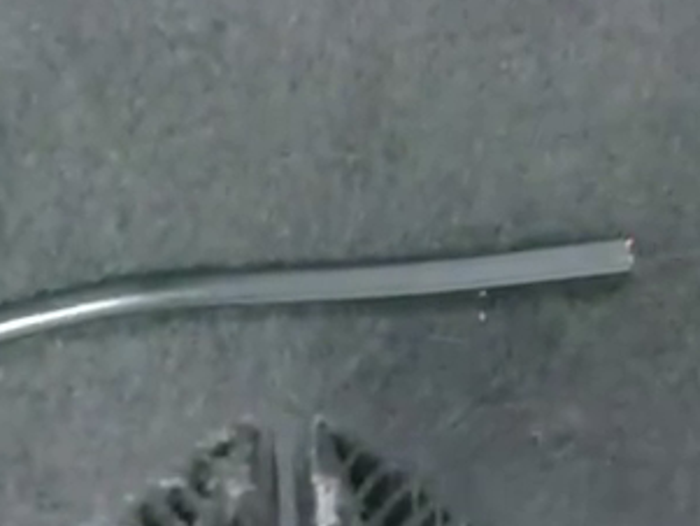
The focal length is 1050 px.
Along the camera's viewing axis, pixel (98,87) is 14 cm out.
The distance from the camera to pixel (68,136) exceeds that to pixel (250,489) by 2 cm.
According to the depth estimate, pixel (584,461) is 15 cm from the camera.
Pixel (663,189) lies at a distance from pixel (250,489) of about 7 cm.
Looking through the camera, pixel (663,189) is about 15 cm away.
